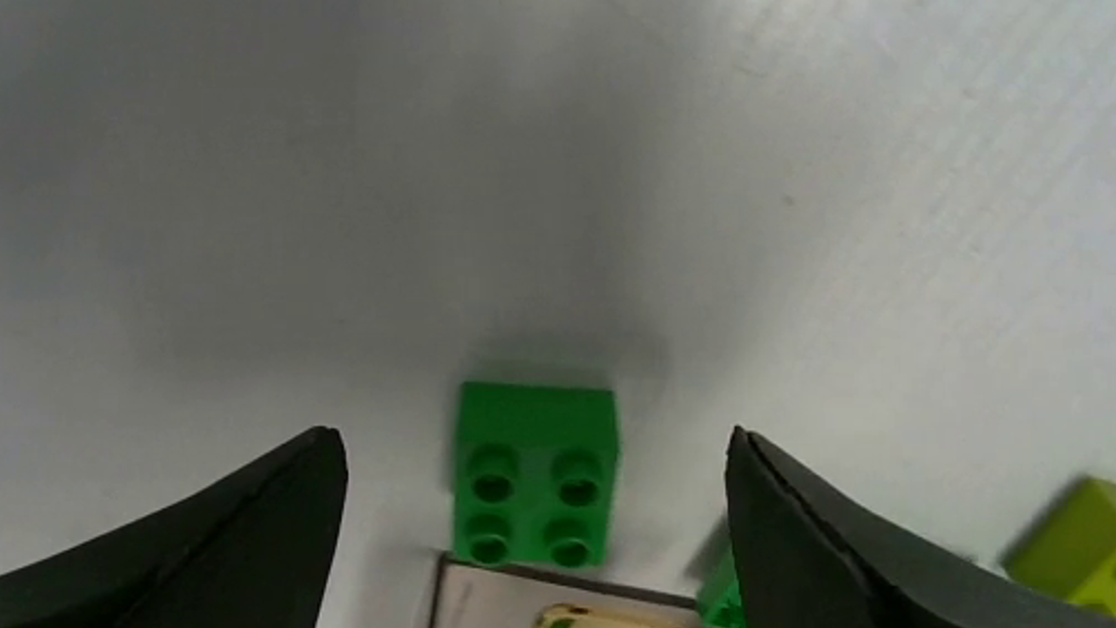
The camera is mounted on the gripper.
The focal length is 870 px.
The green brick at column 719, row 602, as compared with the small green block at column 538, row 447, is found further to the right in the image.
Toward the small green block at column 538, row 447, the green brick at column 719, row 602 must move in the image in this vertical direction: up.
